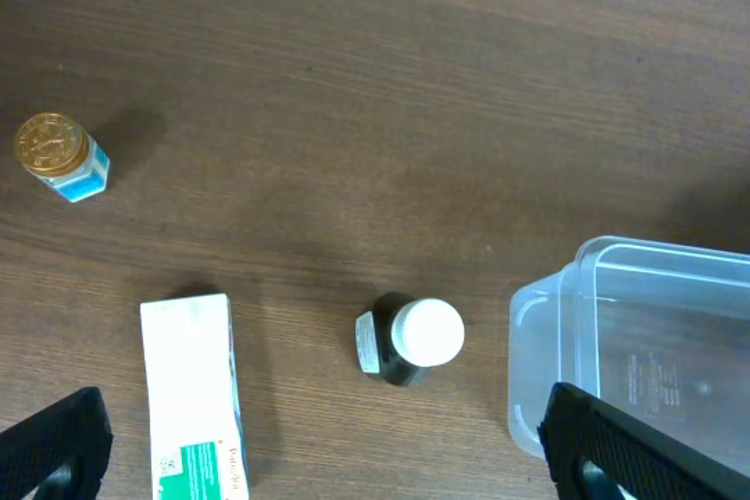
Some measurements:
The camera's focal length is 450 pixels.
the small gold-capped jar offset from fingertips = Left 0.161 m, up 0.007 m, forward 0.193 m
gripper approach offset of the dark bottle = 0.094 m
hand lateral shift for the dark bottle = Right 0.036 m
